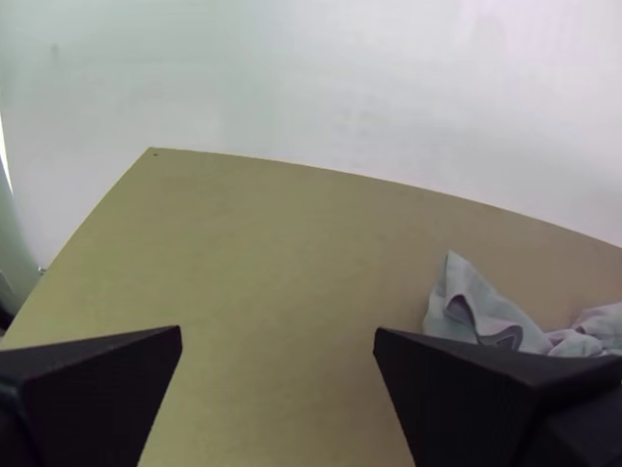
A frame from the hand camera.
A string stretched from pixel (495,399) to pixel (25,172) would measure 83.0 centimetres.
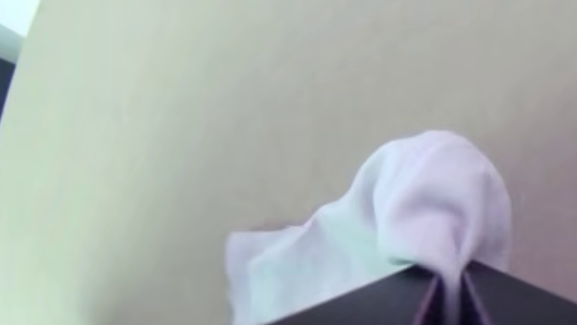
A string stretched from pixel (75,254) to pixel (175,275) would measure 15.5 centimetres.
